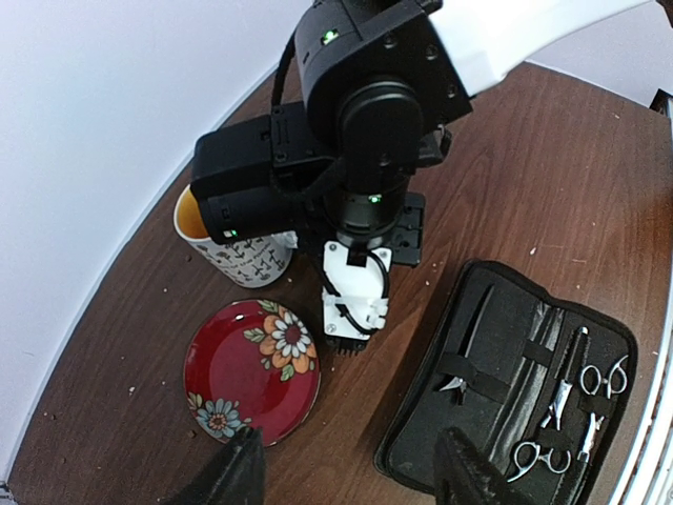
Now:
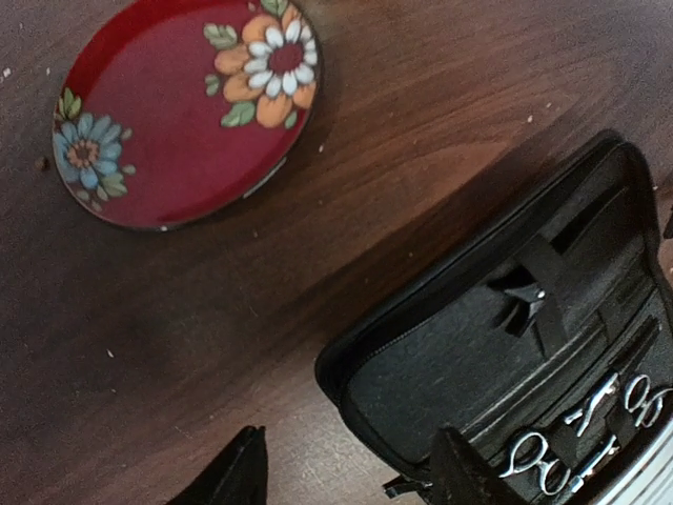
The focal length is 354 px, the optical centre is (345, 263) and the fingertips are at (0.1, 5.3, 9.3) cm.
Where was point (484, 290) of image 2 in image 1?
[432, 393]
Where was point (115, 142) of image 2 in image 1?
[232, 410]
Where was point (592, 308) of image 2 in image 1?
[518, 358]
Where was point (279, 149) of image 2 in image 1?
[313, 382]
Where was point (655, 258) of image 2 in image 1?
[550, 297]
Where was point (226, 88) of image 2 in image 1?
[273, 362]
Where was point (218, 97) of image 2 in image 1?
[272, 368]
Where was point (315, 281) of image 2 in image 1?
[362, 431]
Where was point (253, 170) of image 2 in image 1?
[308, 397]
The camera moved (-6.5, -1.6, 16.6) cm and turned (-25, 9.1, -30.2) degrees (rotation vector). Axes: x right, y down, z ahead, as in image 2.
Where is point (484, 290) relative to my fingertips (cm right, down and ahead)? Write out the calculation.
Same point in image 1: (432, 393)
Lens distortion: small
With the camera's turn undone = (432, 393) rotated by (25, -9.1, 30.2) degrees = (340, 248)
Disparity in x = 340 - 484 = -144 px
Pixels from centre = 340 - 345 = -5 px
Depth = (focal length × move right - pixels from centre × move ahead) / disparity = (354 × (-6.5) - (-5) × 16.6) / (-144) = (-2301 - (-83)) / (-144) = -2218 / (-144) = 15.4 cm
Right of the camera ≈ 6.3 cm
Down from the camera ≈ 1.3 cm
From the fingertips = (right, down, depth) - fingertips = (6.3, 1.3, 15.4) - (0.1, 5.3, 9.3) = (6.2, -4.0, 6.1) cm
Between the fingers? no
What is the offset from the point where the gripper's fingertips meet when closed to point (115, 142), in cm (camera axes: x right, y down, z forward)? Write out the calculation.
Same point in image 1: (232, 410)
Lens distortion: too large to triangulate
Estimated depth ≈ 15.9 cm
Right of the camera ≈ -12.7 cm
Down from the camera ≈ -6.6 cm
From the fingertips = (right, down, depth) - fingertips = (-12.7, -6.6, 15.9) - (0.1, 5.3, 9.3) = (-12.8, -11.9, 6.6) cm
Between the fingers? no
